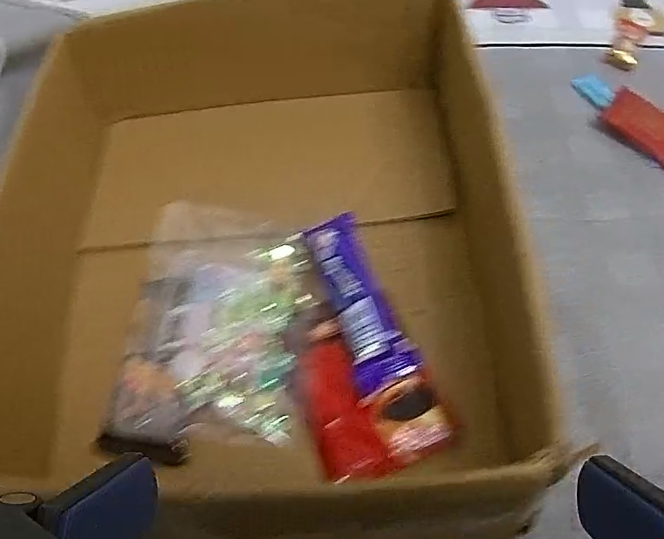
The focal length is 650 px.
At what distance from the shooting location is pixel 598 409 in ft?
1.146

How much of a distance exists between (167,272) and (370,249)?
12.6 centimetres

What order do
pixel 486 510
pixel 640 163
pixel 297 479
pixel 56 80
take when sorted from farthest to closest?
pixel 640 163 → pixel 56 80 → pixel 297 479 → pixel 486 510

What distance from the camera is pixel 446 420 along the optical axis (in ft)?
1.085

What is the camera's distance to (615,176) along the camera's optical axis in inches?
17.72

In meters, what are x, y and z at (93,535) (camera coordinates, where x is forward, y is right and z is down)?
(0.103, -0.043, 0.046)

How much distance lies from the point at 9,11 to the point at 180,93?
0.502ft

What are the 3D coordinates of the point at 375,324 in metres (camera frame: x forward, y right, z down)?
(0.338, 0.023, 0.028)

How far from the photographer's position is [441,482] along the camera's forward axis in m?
0.222

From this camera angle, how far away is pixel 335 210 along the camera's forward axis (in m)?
0.428

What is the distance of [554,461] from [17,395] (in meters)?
0.277

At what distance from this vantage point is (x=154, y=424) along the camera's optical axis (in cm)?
33.2

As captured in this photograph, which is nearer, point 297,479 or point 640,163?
point 297,479

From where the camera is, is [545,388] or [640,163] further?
[640,163]

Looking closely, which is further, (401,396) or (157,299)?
(157,299)

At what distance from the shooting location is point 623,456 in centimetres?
33.0

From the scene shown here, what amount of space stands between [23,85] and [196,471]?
0.277 meters

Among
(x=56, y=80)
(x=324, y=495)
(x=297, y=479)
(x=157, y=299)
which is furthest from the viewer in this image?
(x=56, y=80)

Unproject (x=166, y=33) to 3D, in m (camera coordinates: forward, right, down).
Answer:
(0.439, -0.121, -0.171)

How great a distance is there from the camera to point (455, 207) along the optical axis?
41.5 centimetres

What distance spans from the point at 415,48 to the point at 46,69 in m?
0.261

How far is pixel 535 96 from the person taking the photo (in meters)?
0.509

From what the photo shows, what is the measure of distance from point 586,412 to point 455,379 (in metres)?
0.083
